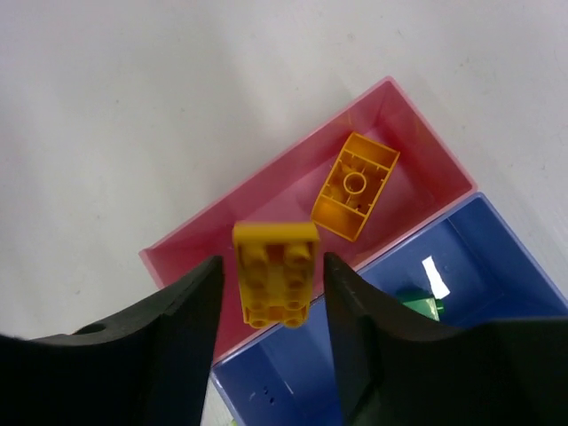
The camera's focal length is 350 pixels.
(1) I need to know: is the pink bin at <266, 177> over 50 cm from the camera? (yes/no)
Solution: no
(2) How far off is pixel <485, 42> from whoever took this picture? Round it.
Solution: 24 cm
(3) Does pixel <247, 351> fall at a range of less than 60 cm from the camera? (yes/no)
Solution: yes
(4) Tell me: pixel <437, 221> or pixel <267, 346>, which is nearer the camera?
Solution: pixel <437, 221>
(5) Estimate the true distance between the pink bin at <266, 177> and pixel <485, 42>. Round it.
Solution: 18 cm
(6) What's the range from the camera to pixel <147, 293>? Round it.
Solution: 27 cm
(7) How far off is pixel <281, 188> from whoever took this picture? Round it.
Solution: 25 cm
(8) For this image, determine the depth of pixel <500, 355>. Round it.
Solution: 3 cm
